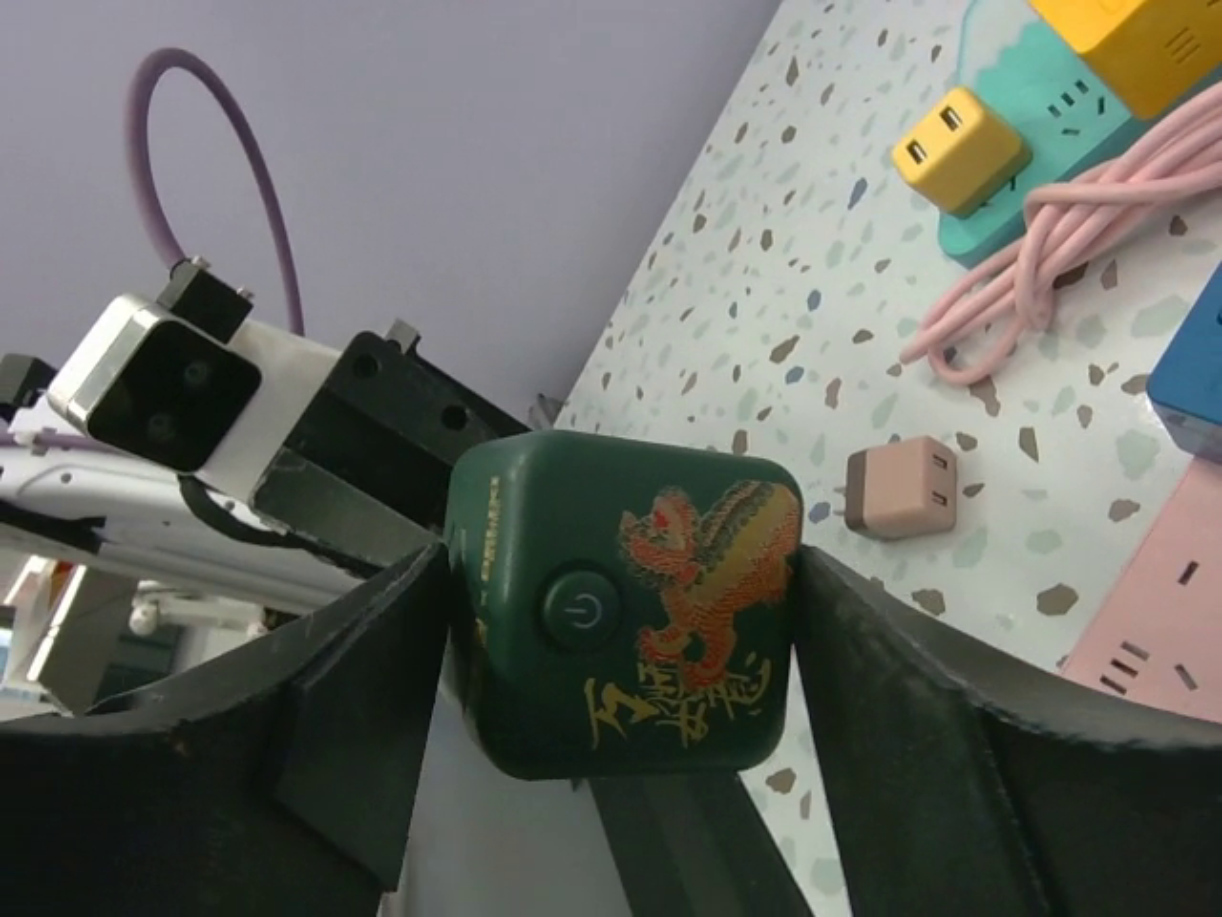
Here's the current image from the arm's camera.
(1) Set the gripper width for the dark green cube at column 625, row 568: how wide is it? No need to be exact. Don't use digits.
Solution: five centimetres
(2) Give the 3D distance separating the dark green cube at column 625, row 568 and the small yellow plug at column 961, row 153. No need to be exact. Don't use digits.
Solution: twenty-eight centimetres
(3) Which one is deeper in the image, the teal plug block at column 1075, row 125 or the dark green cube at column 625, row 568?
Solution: the teal plug block
